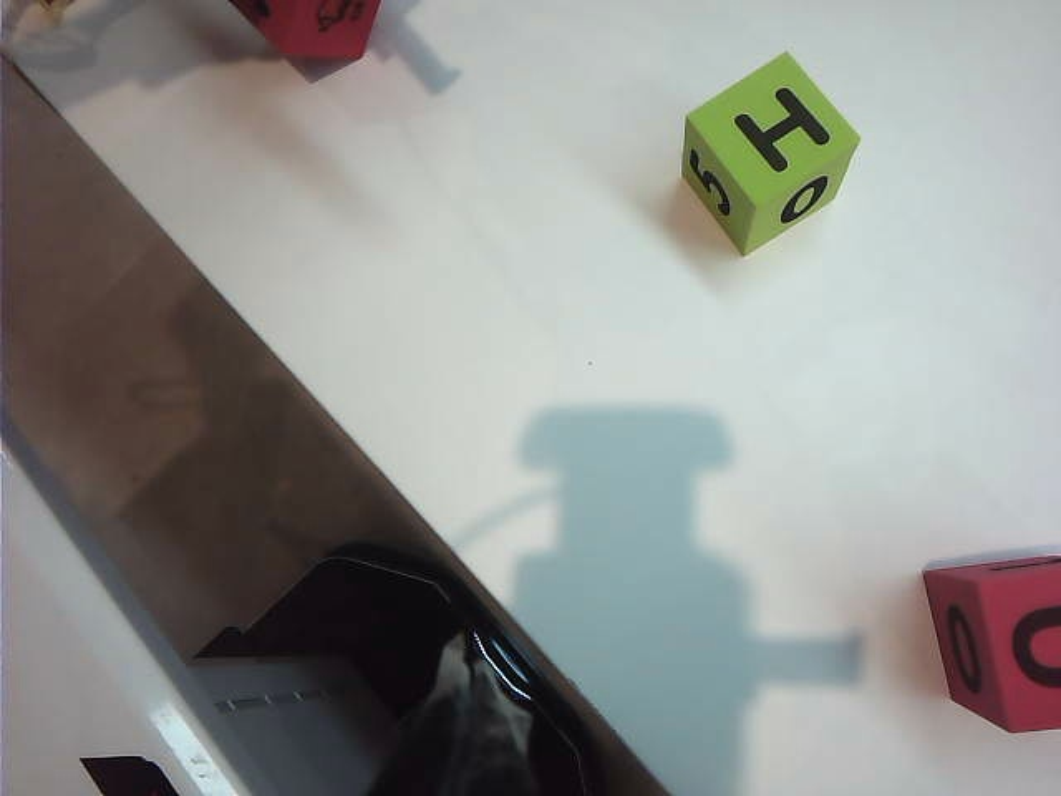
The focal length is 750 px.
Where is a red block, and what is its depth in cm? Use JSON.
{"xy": [997, 612], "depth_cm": 25.6}
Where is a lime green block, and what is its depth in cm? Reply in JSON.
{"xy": [768, 145], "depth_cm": 30.8}
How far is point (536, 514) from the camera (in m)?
0.34
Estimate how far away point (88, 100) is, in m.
0.43
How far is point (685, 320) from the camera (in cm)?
34.8
